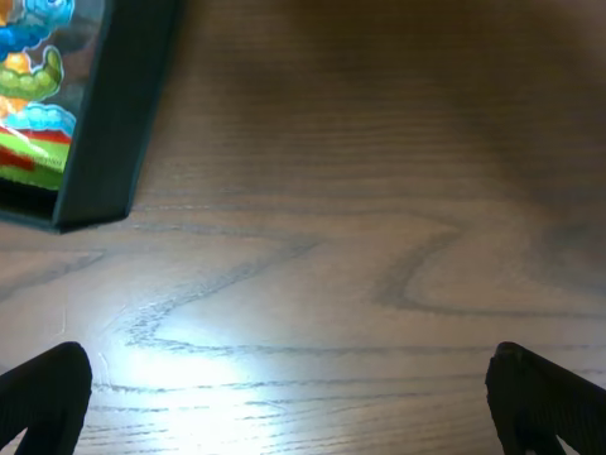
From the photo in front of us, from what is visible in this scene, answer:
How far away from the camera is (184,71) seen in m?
0.213

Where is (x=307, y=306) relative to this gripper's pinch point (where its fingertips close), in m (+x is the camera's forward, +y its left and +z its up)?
(0.138, -0.006, -0.010)

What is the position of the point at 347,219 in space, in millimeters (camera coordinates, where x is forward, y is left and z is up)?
(232, -25, 5)

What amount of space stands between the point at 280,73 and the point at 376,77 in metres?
0.053

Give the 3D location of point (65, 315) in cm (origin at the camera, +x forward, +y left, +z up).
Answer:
(21.5, 12.8, -4.7)

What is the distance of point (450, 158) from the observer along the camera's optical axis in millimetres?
237

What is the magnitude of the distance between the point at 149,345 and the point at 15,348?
0.231 ft

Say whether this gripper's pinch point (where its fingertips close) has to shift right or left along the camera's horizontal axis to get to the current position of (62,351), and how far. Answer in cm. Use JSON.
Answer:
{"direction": "left", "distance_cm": 4.7}

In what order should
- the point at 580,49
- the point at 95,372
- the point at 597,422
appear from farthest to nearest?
the point at 580,49 → the point at 95,372 → the point at 597,422

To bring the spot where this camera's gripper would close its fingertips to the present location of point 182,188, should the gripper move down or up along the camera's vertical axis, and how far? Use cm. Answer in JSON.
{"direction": "up", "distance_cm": 5.5}

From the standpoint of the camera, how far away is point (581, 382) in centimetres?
7.4

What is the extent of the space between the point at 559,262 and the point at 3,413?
277 millimetres

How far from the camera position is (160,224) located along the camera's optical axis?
0.218 m

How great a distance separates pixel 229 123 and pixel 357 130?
0.232ft

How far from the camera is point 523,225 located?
247 millimetres

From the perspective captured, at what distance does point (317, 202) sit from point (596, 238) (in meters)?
0.173

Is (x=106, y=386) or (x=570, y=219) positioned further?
(x=570, y=219)

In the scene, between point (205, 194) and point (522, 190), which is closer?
point (205, 194)

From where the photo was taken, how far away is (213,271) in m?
0.224

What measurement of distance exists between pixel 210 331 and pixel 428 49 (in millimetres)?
199

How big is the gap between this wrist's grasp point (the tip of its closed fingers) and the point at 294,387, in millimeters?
152

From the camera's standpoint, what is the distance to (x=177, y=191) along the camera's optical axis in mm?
218

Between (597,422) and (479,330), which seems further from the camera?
(479,330)

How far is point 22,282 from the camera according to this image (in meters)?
0.210

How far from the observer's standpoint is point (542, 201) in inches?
9.73

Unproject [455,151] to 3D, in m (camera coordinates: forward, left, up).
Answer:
(0.237, -0.087, 0.044)

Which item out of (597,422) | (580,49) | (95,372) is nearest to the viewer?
(597,422)
